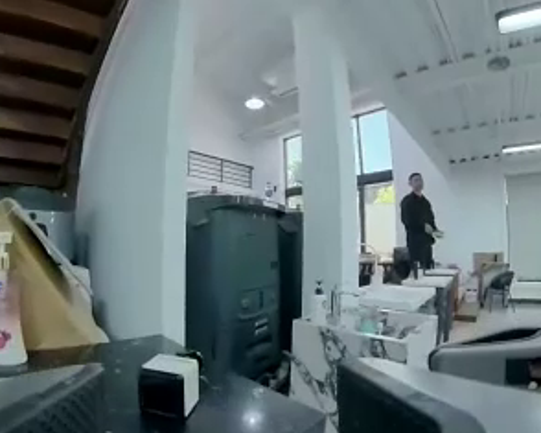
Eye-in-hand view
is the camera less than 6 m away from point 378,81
yes
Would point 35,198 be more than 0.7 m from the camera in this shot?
yes
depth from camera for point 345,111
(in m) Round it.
1.6 m
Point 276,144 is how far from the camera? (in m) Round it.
6.7 m
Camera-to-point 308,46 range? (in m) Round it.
1.6 m
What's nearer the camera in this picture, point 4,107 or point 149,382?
point 149,382
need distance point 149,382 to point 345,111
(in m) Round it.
1.6 m
